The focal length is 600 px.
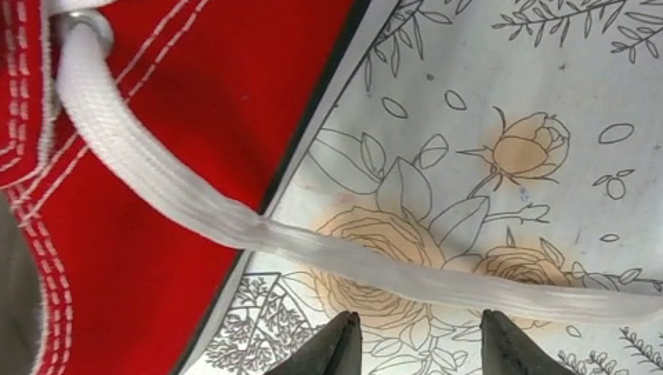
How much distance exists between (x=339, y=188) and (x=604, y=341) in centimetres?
8.5

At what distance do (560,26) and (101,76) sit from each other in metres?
0.095

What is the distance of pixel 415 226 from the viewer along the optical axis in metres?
0.162

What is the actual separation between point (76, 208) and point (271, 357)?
0.091 metres

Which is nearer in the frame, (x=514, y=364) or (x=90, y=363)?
(x=514, y=364)

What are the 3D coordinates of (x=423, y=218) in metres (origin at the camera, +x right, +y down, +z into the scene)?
(0.025, 0.008, 0.161)

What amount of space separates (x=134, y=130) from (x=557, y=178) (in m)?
0.097

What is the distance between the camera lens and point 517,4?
136 mm

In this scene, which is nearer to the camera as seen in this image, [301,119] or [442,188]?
[301,119]

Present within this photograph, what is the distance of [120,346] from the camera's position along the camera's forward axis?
0.490ft

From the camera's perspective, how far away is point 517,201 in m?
0.151

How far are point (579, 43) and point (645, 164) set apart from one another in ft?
0.110

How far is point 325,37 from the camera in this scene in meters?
0.122

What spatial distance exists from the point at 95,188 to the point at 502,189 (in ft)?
0.305

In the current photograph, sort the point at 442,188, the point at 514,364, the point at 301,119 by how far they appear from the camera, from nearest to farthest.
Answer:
the point at 514,364 → the point at 301,119 → the point at 442,188

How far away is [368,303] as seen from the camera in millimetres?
175

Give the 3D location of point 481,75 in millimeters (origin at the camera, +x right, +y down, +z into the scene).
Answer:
(36, -27, 144)

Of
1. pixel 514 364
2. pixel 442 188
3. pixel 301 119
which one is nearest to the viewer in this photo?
pixel 514 364

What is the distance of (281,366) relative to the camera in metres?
0.106

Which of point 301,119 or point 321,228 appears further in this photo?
point 321,228

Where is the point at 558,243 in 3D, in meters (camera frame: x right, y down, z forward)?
(0.060, 0.014, 0.150)

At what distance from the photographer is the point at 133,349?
0.153 meters

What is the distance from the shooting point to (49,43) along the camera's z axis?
0.361 feet
